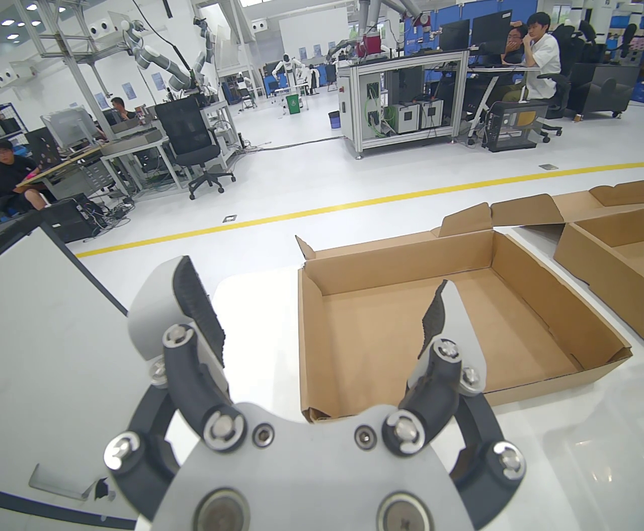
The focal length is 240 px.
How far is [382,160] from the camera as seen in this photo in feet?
9.050

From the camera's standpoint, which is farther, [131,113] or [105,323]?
[131,113]

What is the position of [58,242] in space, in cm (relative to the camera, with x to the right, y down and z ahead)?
(-48.0, -5.0, 42.0)

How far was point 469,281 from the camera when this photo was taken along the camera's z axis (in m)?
0.380

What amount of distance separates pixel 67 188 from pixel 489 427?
4189 mm

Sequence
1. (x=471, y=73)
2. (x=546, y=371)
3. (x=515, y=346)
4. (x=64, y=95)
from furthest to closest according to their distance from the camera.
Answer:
1. (x=64, y=95)
2. (x=471, y=73)
3. (x=515, y=346)
4. (x=546, y=371)

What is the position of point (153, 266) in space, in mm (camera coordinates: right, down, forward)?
(-1331, -19, 1954)

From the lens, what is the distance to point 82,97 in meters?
3.388

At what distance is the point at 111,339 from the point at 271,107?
6727 millimetres

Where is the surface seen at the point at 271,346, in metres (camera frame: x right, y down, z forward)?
(-0.064, 0.119, 0.366)

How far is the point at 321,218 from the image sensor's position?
204.1cm

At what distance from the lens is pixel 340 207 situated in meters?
2.126

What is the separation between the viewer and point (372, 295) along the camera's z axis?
39.5 centimetres

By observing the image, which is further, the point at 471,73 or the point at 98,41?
the point at 98,41

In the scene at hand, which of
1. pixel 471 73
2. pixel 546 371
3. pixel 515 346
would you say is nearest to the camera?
pixel 546 371

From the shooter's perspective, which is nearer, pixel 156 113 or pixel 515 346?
pixel 515 346

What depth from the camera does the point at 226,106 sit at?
3694 mm

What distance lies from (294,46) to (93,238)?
5948 mm

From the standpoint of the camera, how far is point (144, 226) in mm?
2595

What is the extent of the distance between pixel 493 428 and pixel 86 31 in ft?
16.896

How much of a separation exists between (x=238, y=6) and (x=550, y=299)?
7.394 m

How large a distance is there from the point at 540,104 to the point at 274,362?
3.577 meters

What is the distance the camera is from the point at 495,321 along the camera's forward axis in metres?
0.318
